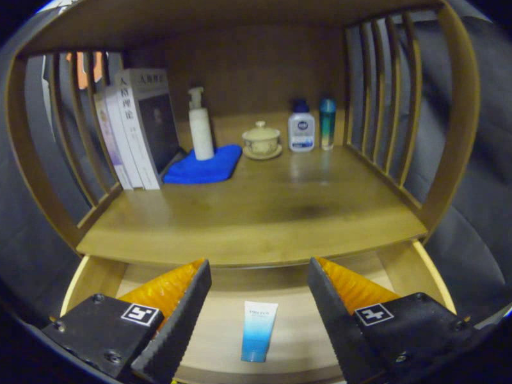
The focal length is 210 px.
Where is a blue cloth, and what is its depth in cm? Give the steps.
Pixel: (205, 167)
Edge pixels: (167, 171), (237, 161)
Apparent span = sqrt((237 - 167)**2 + (171 - 161)**2) = 71 px
True span ~ 14.3 cm
Depth = focal length * true span / apparent span = 210 * 14.3 / 71 = 42.3 cm
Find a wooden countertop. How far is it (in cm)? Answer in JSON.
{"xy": [258, 216], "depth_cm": 27.8}
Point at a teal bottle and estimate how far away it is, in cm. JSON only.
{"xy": [327, 123], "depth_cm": 44.9}
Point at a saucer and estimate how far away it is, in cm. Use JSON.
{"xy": [262, 157], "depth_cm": 43.4}
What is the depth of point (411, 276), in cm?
19.6
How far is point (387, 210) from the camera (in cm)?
25.6
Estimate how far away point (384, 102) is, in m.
0.288
